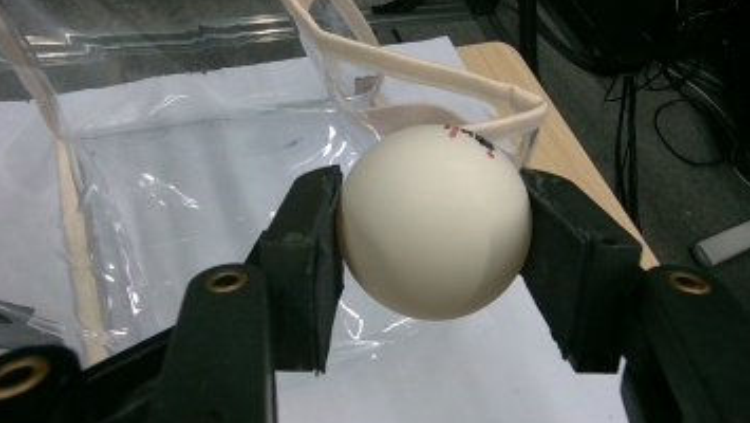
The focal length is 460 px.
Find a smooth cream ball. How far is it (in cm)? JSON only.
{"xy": [434, 201], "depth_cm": 8.1}
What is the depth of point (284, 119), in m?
0.38
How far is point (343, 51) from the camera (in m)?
0.19
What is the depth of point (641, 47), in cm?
145.6
